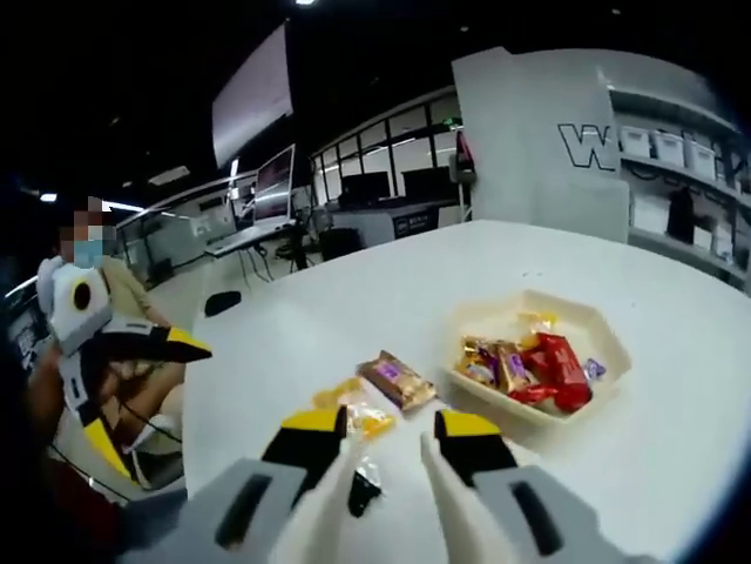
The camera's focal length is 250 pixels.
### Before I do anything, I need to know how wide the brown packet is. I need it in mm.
36mm

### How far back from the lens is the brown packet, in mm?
217mm

